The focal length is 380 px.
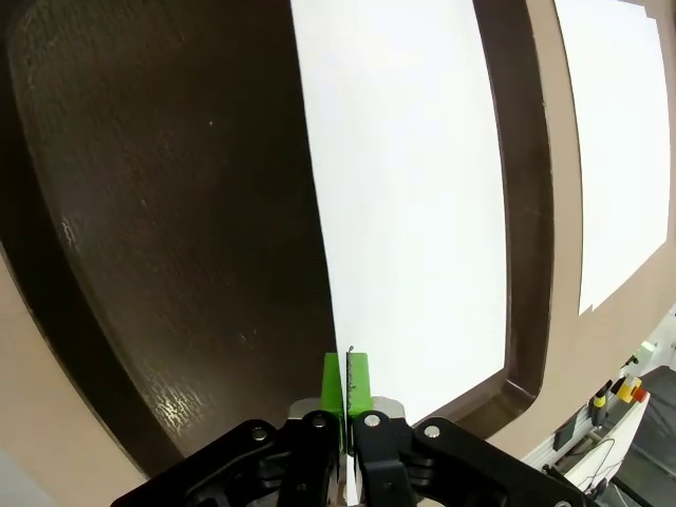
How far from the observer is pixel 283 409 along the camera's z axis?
0.215 m

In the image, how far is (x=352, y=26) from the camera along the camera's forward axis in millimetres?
161

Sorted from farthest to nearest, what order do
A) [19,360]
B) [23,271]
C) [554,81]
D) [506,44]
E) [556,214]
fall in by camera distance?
[556,214] > [554,81] > [506,44] > [19,360] > [23,271]

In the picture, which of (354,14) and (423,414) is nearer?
(354,14)

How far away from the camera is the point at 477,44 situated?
186 mm

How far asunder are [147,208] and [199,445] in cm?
14.2

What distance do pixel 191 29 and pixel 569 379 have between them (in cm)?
46.2

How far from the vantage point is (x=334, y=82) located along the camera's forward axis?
0.547ft

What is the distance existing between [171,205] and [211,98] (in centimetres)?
5.1

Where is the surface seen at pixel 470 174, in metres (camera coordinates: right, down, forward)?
(0.080, -0.049, 0.211)

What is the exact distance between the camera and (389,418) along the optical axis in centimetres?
10.5

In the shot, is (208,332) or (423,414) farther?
(423,414)

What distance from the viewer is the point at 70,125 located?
0.430 ft

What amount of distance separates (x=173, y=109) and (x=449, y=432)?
16.1 cm

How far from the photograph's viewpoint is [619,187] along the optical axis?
0.292 meters

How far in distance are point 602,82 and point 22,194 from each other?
0.407 m

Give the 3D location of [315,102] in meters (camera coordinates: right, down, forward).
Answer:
(-0.009, -0.071, 0.167)

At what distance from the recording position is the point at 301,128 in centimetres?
17.1

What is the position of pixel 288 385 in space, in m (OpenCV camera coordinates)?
(-0.026, 0.073, 0.211)

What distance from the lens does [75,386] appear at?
0.472 feet

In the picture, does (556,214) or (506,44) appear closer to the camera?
(506,44)

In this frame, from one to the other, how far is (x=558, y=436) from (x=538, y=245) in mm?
758

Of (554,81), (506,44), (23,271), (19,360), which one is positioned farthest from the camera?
(554,81)
